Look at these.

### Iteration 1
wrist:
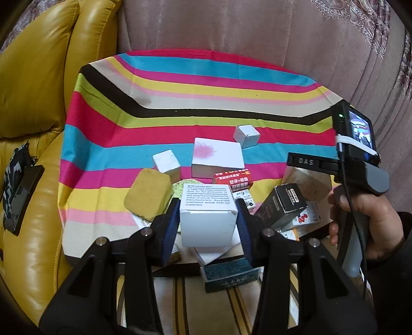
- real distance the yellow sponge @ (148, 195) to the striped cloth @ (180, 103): 332 millimeters.

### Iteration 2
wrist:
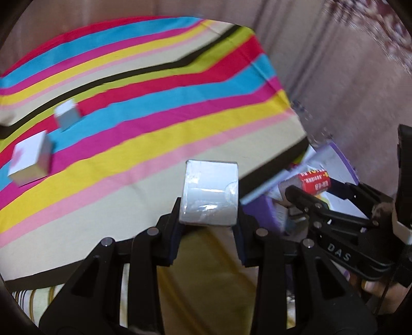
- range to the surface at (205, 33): 380 millimeters.
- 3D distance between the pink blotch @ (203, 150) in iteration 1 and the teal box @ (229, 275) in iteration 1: 197 millimeters.

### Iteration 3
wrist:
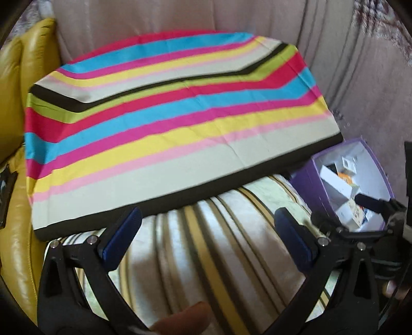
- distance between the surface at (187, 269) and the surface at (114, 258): 82 millimeters.
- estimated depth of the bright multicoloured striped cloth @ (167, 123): 309 millimeters.
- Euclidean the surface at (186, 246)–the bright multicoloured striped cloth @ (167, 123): 238 millimeters.
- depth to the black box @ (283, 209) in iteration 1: 161 millimeters.
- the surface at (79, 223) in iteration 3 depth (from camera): 175 millimeters.
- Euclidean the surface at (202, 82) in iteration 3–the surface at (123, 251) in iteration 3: 469 millimeters.
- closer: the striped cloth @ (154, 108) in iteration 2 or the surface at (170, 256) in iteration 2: The surface at (170, 256) in iteration 2.
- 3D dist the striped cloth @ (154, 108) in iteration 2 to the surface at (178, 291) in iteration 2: 269 millimeters.
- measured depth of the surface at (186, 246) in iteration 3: 147 millimeters.
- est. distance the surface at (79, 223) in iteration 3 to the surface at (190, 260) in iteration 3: 190 millimeters.
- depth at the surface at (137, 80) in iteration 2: 307 millimeters.
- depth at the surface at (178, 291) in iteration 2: 107 millimeters.
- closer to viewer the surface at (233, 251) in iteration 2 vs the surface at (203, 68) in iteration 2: The surface at (233, 251) in iteration 2.
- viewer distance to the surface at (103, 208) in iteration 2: 150 millimeters.
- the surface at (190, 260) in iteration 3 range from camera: 133 millimeters.
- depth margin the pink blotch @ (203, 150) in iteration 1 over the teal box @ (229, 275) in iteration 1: 122 millimeters.
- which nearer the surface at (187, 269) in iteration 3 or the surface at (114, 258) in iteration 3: The surface at (114, 258) in iteration 3.
